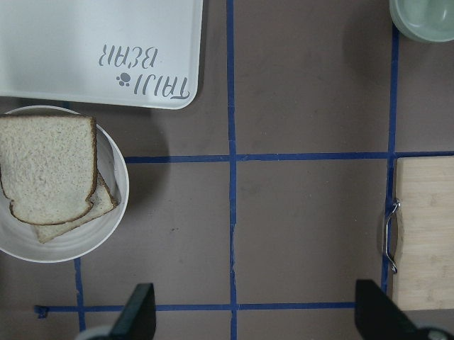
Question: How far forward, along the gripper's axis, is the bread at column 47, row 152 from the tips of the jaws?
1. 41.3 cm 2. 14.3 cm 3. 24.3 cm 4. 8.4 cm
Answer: 3

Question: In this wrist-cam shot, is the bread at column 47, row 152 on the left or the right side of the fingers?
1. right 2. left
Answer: 2

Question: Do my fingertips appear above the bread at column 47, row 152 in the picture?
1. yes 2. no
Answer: 2

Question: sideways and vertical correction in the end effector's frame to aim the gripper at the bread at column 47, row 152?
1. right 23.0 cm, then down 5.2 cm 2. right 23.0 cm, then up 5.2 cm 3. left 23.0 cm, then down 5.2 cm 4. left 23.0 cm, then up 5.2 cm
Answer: 4

